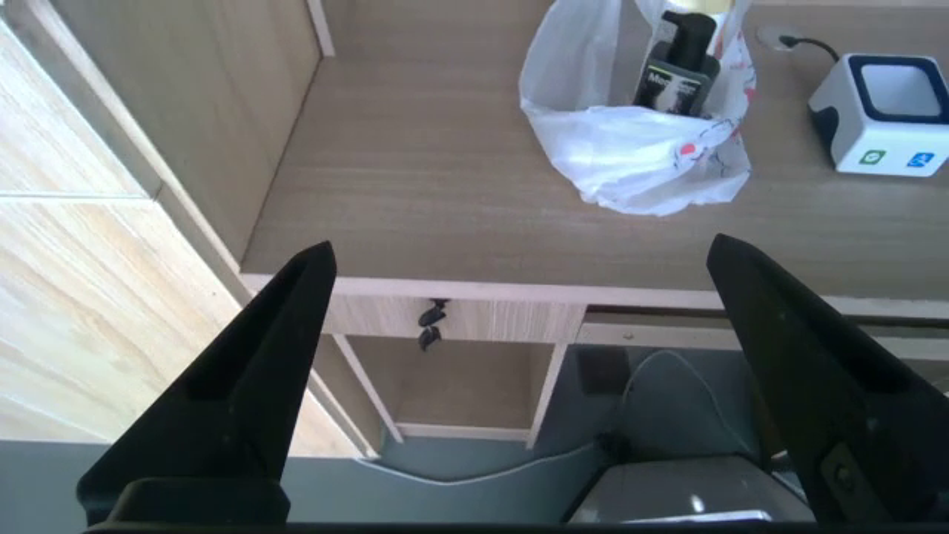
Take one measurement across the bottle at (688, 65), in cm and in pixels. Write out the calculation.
Physical span: about 6.3 cm
Edge pixels: (650, 53), (716, 74)
Span in the image = sqrt((716 - 650)^2 + (74 - 53)^2) = 69 px
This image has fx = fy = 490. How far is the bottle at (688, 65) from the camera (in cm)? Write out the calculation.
Depth = focal length * physical span / span in the image = 490 * 6.3 / 69 = 44.7 cm
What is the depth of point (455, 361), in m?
1.053
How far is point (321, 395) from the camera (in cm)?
69.7
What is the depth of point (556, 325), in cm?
52.7
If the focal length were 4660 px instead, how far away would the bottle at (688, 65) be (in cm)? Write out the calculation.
Depth = focal length * physical span / span in the image = 4660 * 6.3 / 69 = 425.5 cm
